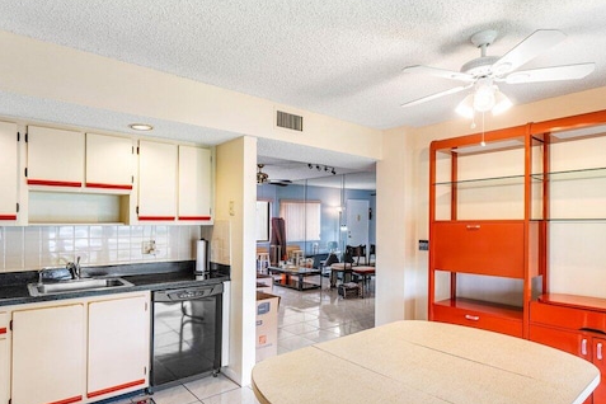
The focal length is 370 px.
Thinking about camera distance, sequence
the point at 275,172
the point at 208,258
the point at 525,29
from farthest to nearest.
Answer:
the point at 275,172 > the point at 208,258 > the point at 525,29

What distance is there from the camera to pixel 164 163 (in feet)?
11.2

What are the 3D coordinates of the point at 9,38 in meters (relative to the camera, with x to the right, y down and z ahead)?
(-1.72, -0.95, 2.21)

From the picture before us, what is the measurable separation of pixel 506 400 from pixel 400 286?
2660 mm

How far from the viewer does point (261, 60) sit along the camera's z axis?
2.56m

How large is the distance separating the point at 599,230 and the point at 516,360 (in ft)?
6.13

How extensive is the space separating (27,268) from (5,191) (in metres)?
0.70

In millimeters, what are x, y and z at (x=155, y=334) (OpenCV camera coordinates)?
(-1236, 1117, 3024)

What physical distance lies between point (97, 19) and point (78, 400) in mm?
2577

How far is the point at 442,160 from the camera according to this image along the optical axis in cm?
393

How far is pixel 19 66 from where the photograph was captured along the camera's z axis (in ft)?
7.34

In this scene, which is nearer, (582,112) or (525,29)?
(525,29)

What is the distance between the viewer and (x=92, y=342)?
8.88 feet

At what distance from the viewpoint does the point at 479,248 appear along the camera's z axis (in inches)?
126

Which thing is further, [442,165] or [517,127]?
[442,165]

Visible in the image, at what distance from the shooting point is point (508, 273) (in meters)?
2.98

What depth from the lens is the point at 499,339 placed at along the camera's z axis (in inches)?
80.4

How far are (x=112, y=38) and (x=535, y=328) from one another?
141 inches

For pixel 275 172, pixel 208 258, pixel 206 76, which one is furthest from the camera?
pixel 275 172

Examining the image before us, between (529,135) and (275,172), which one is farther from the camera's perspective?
(275,172)

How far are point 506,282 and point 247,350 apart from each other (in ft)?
8.13

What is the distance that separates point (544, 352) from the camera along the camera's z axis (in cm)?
183

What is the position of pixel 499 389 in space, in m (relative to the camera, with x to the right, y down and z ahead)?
(0.78, 0.75, 1.44)
